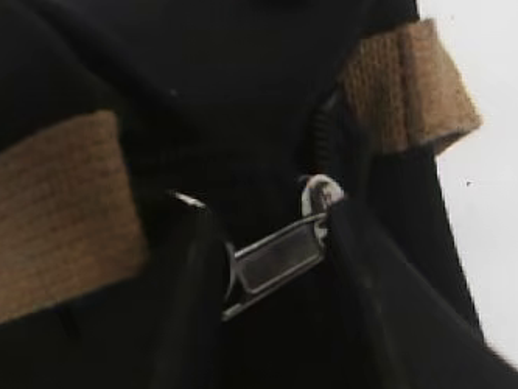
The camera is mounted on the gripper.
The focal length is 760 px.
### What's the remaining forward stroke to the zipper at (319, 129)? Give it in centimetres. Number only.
3.2

